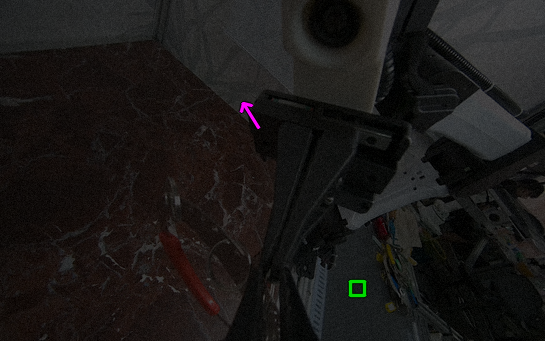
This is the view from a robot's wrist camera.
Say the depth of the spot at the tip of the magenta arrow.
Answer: 744 mm
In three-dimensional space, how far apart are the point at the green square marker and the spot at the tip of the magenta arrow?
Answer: 695 mm
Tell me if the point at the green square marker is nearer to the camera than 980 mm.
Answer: Yep
